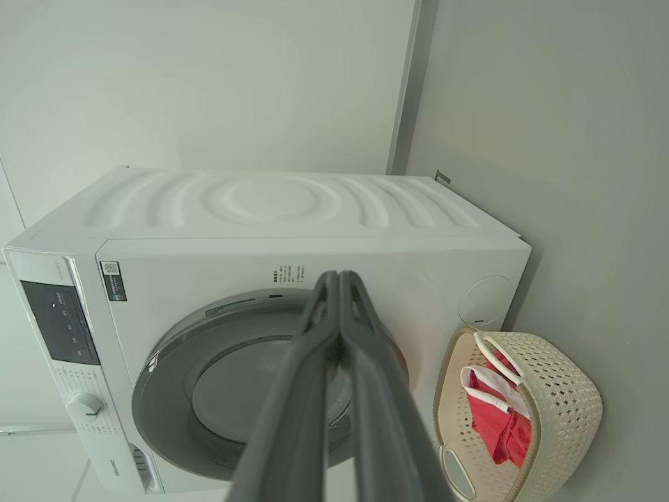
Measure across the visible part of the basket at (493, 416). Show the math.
Real size: about 26.2 cm
Opposite edges: (434, 410), (596, 428)
Apparent size = sqrt((596 - 434)^2 + (428 - 410)^2) = 163 px
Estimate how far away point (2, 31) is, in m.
0.812
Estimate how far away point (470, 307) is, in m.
0.576
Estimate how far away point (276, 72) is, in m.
0.963
